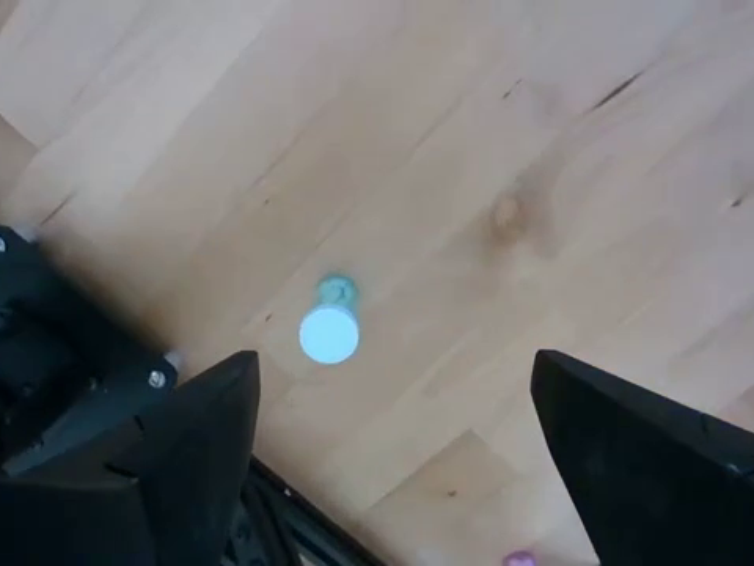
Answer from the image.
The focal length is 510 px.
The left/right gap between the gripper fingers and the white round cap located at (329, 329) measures 2 cm to the left.
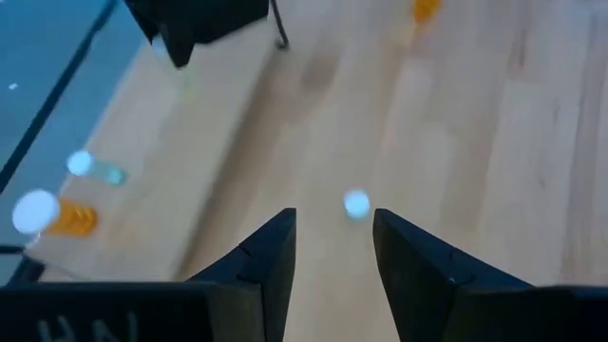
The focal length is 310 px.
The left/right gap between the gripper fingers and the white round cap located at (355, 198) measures 4 cm to the right.
